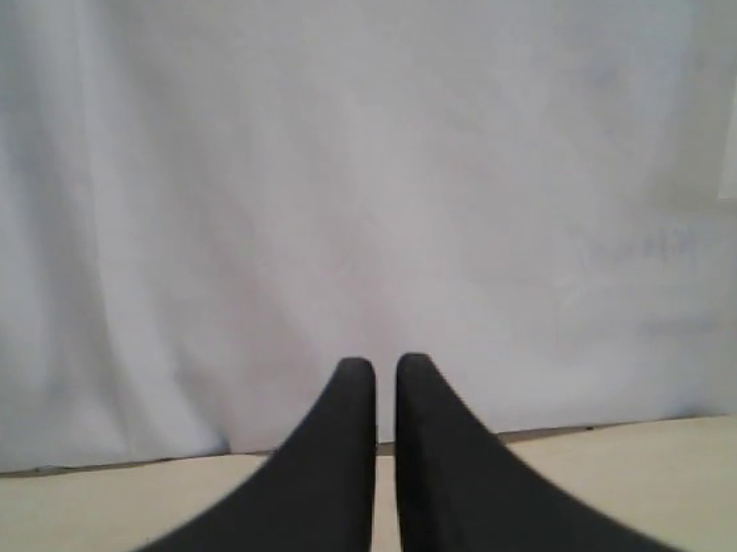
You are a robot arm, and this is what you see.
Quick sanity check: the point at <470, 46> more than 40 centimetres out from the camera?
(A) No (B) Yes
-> (B)
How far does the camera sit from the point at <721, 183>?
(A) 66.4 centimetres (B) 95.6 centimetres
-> (A)
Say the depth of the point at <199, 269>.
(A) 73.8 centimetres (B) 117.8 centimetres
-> (A)
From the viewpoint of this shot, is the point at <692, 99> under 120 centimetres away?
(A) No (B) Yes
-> (B)
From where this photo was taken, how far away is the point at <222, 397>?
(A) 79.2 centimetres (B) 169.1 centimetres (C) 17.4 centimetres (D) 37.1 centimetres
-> (A)
